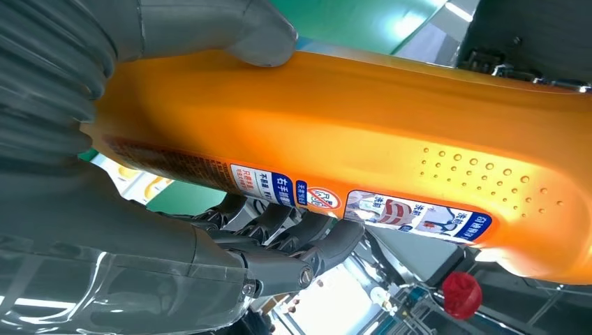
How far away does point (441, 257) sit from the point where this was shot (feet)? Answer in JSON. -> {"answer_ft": 4.2}
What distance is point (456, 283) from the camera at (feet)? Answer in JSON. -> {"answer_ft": 4.8}
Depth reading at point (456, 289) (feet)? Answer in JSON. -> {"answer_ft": 4.8}
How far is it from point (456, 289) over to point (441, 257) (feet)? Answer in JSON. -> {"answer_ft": 1.0}
